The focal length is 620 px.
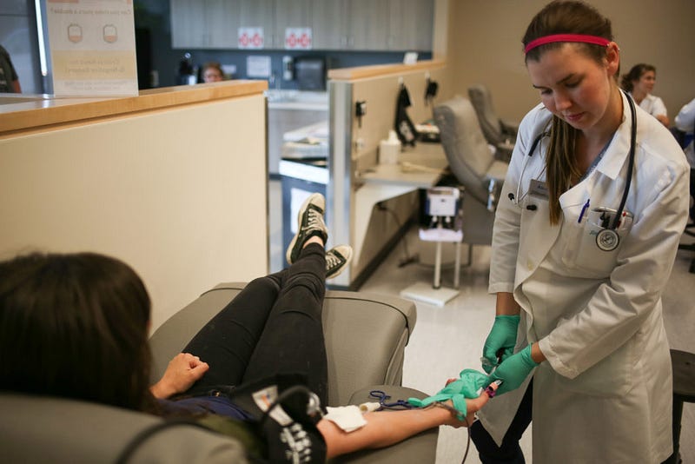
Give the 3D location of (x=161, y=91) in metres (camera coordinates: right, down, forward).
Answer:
(-0.55, -0.41, 1.83)

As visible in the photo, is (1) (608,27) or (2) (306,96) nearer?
(1) (608,27)

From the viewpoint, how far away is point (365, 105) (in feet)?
10.7

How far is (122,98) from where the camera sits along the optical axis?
158 centimetres

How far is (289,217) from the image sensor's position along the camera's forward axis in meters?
3.42

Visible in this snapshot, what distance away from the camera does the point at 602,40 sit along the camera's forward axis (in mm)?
1159

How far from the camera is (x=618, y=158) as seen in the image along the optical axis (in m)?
1.20

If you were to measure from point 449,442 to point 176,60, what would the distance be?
252 inches

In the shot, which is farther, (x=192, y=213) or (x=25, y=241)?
(x=192, y=213)

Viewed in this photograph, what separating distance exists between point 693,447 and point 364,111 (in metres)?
2.06

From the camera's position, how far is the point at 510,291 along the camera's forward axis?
1.45 metres

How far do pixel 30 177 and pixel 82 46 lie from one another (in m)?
0.41

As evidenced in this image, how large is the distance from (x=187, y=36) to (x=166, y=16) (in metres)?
0.40

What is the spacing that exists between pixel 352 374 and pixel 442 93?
15.6 feet

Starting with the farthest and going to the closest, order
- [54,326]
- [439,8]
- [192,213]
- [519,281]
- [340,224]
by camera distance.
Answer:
[439,8], [340,224], [192,213], [519,281], [54,326]

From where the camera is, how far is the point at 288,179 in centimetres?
341

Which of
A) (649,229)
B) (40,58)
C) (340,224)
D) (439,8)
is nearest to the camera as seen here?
(649,229)

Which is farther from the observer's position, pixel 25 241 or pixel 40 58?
pixel 40 58

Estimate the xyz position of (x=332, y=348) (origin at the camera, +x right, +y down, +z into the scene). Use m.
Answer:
(-0.04, 0.30, 1.60)

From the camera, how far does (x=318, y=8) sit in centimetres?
647

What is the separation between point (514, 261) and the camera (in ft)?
4.76

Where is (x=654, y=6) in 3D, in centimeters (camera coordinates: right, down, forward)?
(298, -219, 601)

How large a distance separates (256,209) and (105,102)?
1001 mm
